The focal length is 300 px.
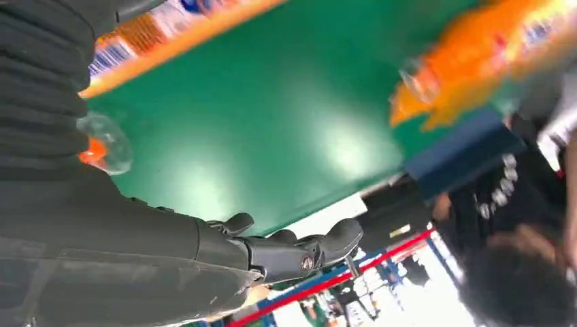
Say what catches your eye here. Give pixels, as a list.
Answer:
- clear bottle cap (103, 144)

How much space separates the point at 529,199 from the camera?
2.804 feet

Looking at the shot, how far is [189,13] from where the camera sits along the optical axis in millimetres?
169

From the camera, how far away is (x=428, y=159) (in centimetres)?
75.1

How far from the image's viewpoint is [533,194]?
852 millimetres

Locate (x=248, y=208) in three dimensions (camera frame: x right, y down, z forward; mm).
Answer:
(-88, 94, 648)

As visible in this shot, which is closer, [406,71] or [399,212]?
[406,71]

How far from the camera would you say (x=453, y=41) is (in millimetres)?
380

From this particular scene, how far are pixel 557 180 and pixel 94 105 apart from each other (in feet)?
3.687

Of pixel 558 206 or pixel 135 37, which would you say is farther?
pixel 558 206

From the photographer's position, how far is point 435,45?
1.308 ft

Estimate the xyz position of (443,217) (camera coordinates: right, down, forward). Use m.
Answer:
(0.523, 0.174, 0.985)

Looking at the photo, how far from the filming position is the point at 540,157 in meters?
0.885

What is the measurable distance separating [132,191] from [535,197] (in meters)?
1.036

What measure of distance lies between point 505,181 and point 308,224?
62.6cm

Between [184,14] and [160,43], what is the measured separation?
2.2 cm

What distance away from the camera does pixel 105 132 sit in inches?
11.32
